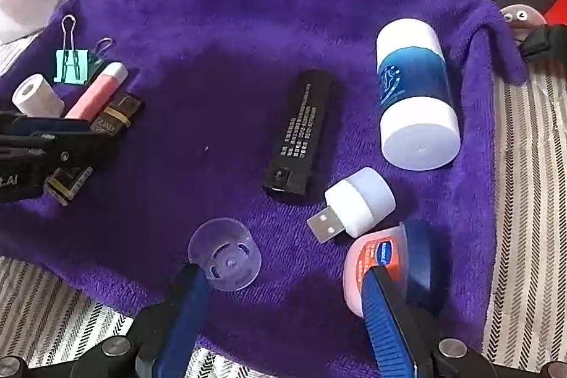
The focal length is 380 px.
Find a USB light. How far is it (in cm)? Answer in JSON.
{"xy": [354, 205], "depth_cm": 14.5}
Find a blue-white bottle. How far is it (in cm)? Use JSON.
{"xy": [416, 97], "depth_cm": 15.1}
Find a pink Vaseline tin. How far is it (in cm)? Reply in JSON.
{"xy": [385, 252], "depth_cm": 13.0}
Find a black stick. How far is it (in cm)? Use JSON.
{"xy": [302, 134], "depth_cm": 17.9}
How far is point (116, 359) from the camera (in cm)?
7.0
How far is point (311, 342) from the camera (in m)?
0.138
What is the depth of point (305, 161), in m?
0.171
